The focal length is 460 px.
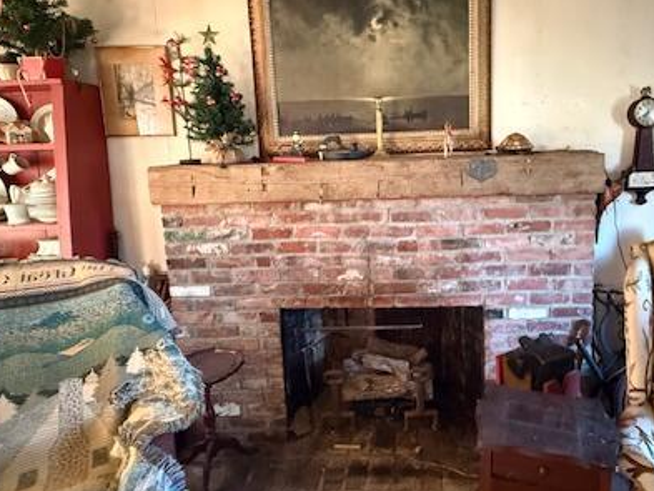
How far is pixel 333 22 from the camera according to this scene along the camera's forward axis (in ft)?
6.91

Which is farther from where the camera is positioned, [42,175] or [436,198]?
[42,175]

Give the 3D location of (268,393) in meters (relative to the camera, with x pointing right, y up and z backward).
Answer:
(-0.26, -0.71, -2.36)

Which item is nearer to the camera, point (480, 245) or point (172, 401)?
point (172, 401)

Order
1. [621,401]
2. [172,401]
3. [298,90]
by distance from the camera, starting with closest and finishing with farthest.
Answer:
[172,401]
[621,401]
[298,90]

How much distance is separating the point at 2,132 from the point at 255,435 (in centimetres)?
186

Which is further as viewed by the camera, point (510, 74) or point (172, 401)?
point (510, 74)

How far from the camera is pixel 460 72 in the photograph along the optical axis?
2039mm

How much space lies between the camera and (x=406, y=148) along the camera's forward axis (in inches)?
84.6

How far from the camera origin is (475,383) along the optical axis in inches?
91.0

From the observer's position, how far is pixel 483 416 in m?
1.39

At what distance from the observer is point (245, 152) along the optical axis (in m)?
2.35

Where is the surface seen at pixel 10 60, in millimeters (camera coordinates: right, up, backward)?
(-1410, 856, -2290)

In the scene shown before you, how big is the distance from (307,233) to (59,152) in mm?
1142

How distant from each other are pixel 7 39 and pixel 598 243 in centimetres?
291

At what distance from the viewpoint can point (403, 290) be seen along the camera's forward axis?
7.05 ft

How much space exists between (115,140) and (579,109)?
2.31 meters

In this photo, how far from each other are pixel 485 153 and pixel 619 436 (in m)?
1.26

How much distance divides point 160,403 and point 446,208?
4.32ft

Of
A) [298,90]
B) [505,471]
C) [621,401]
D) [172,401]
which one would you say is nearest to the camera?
[505,471]

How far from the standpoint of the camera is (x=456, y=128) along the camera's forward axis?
6.88 feet

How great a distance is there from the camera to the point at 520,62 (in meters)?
1.99

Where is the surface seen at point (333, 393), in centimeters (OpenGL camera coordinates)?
(6, -77, -251)
